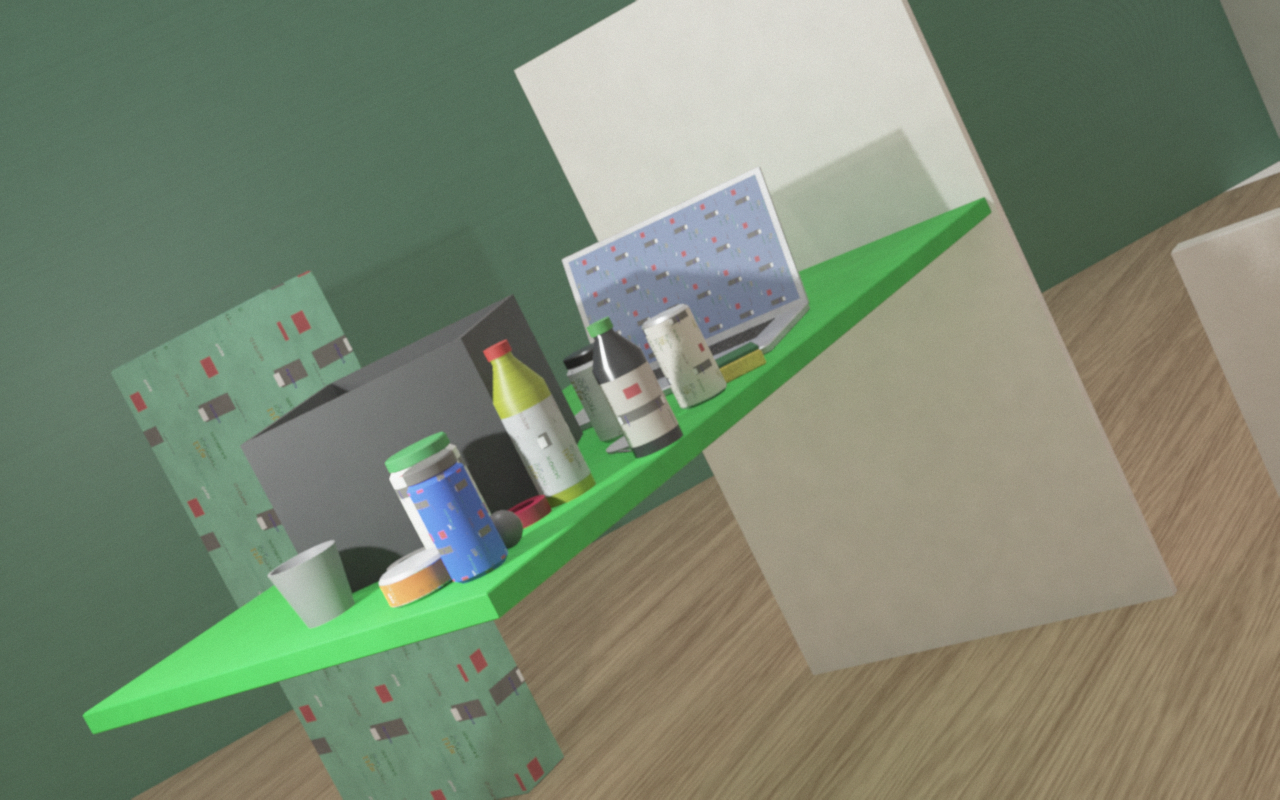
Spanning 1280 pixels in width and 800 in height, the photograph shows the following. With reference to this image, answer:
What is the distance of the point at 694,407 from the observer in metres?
2.179

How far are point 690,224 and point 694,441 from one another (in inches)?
25.70

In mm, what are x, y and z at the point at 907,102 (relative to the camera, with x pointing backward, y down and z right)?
(-2821, -490, 440)

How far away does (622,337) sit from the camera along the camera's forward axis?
201.0 cm

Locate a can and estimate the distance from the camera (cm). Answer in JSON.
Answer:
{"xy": [684, 357], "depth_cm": 216.1}

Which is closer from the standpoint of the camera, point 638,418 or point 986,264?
point 638,418

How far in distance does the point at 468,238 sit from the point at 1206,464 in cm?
265.2

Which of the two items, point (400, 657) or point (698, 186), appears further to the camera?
point (400, 657)

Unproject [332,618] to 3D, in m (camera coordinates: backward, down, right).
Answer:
(-1.966, 0.251, -0.353)

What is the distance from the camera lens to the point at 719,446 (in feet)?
10.775

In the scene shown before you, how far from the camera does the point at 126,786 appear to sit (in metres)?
5.163

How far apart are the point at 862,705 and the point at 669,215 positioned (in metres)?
1.029

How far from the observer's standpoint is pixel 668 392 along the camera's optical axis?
237.8 cm

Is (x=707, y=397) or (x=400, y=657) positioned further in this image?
(x=400, y=657)

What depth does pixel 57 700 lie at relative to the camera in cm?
510.7

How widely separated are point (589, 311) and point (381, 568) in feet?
2.453

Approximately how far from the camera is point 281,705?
17.318 ft

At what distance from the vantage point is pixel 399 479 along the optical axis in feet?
6.250
